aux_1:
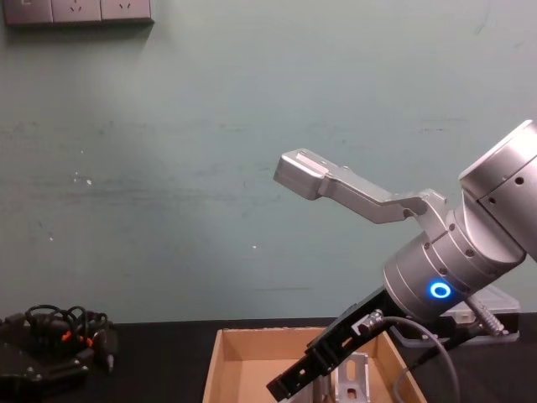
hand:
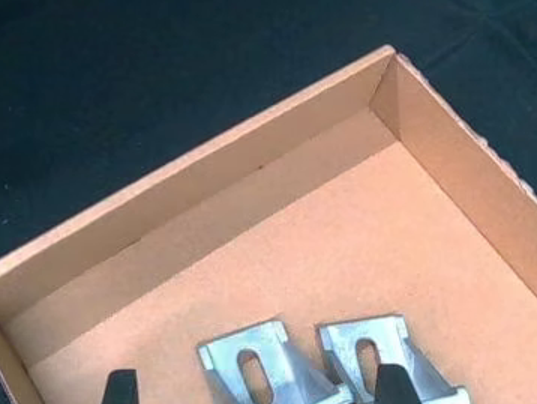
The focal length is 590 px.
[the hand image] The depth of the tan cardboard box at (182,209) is 0.251 m.
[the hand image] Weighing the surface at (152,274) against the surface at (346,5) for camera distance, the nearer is the surface at (152,274).
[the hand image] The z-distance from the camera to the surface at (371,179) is 0.275 m.
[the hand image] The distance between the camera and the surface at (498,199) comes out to 0.254 m.
